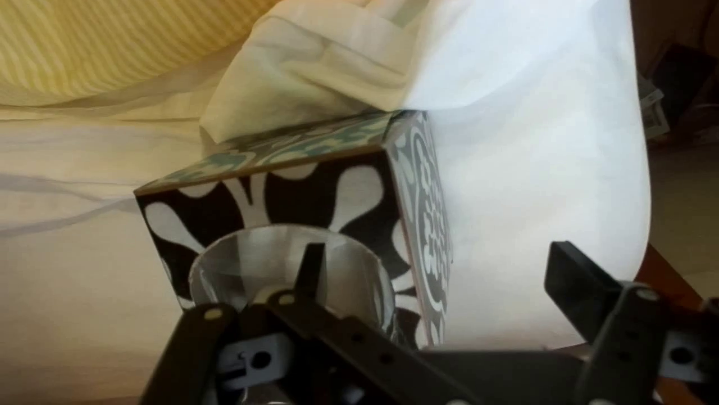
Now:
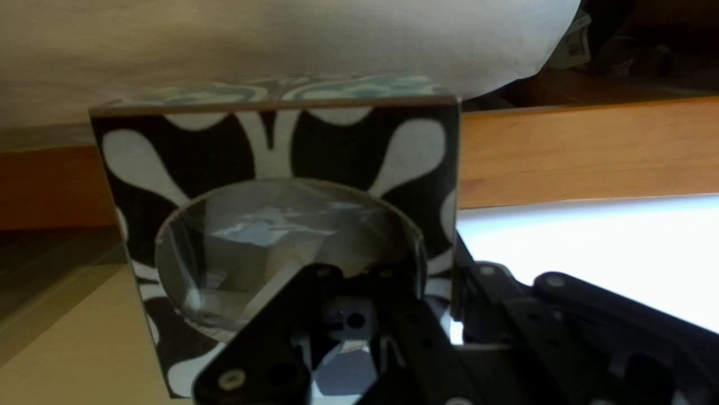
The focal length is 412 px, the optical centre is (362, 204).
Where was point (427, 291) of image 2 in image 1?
on the gripper
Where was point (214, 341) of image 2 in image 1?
out of view
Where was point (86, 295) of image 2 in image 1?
out of view
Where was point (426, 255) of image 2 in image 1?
on the gripper
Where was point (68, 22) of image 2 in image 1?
[109, 325]
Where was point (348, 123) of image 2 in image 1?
moved
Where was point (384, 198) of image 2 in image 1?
moved
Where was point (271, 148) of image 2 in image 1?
moved
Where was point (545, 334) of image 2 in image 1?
on the gripper
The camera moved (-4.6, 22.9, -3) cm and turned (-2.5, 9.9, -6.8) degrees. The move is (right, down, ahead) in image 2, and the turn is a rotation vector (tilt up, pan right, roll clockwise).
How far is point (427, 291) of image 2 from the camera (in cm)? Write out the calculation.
In image 1: it moves with the camera, so can't triangulate
Depth by eye ≈ 11.9 cm
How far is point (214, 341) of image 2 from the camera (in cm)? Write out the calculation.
In image 1: out of view, so can't triangulate
Depth by eye ≈ 15.0 cm
